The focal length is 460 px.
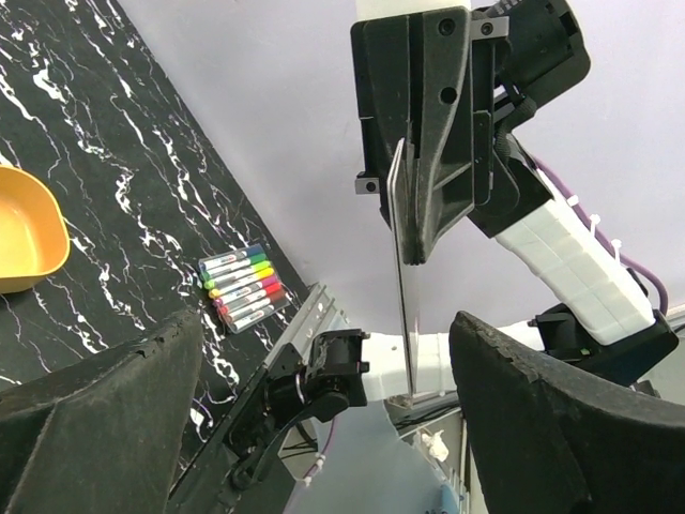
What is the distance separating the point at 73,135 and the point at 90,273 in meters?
0.171

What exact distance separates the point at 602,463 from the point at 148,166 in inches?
24.24

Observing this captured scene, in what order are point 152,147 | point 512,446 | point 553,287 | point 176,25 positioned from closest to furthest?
point 512,446 → point 553,287 → point 152,147 → point 176,25

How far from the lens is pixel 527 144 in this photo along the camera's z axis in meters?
0.659

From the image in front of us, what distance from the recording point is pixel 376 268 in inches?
31.67

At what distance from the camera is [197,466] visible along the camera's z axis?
0.457 m

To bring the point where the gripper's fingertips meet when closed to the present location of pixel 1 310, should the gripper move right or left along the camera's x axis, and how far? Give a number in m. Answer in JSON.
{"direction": "left", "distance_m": 0.270}

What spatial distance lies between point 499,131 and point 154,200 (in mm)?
425

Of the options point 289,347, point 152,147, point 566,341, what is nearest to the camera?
point 566,341

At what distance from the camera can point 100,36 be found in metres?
0.621

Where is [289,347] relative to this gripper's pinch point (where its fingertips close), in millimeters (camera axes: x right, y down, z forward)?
(-70, 111, 517)

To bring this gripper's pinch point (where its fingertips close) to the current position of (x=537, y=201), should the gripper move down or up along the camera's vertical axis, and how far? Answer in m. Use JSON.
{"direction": "up", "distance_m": 0.061}

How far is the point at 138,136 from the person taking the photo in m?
0.600

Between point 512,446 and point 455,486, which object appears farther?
point 455,486

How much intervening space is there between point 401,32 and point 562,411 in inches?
7.89

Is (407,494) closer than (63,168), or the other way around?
(63,168)

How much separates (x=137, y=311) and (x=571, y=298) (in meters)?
0.424

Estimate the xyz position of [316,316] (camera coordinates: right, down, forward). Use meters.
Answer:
(-0.044, 0.100, 0.779)

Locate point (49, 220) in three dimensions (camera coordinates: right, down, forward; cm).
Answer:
(-25.9, -3.3, 40.0)

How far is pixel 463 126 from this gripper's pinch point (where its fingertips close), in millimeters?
144

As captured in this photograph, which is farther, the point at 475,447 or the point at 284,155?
the point at 284,155

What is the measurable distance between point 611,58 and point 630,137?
10.8 centimetres

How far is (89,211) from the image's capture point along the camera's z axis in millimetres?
481

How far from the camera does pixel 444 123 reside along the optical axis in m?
0.216

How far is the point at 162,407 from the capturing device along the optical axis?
0.363 feet

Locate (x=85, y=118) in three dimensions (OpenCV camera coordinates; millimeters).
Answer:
(-302, -162, 533)

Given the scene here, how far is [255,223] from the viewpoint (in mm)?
748
